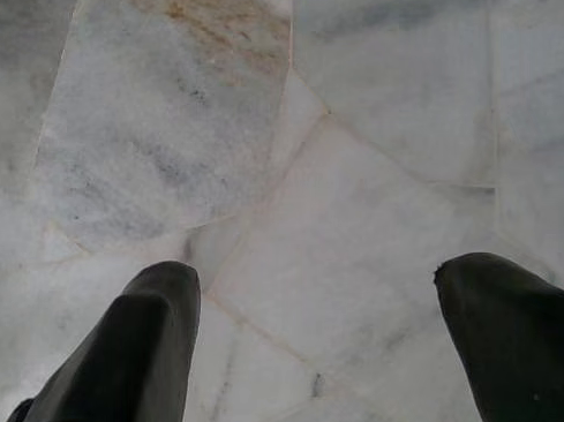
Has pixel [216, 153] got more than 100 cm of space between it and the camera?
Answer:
no
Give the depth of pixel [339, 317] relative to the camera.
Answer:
67.7 cm
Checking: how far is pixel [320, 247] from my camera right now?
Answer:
68.0 cm
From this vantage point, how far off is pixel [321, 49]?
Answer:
70.8 cm
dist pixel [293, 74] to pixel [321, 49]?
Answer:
5.9 cm
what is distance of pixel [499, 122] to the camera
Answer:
75.6 cm
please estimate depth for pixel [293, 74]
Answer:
69.6 cm
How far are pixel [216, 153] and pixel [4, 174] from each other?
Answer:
29.2 cm
